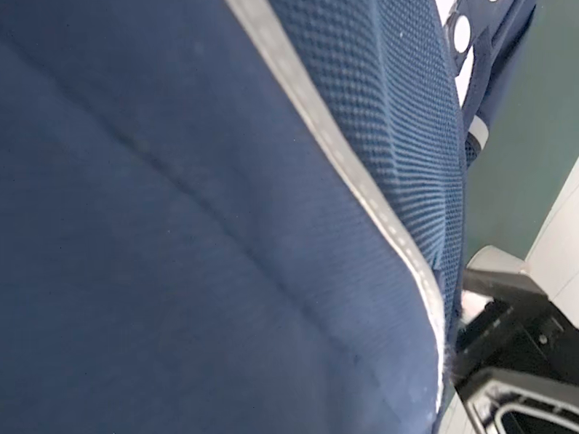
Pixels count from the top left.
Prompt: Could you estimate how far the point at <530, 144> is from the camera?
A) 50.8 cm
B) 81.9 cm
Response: A

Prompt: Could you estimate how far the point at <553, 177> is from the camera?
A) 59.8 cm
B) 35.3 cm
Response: A

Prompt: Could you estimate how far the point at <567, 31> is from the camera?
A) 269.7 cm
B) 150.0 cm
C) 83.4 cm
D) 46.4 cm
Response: D

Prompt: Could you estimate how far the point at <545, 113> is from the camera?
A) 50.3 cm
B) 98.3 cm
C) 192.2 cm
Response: A

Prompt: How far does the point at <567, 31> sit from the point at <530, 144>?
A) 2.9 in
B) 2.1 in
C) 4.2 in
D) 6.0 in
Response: C

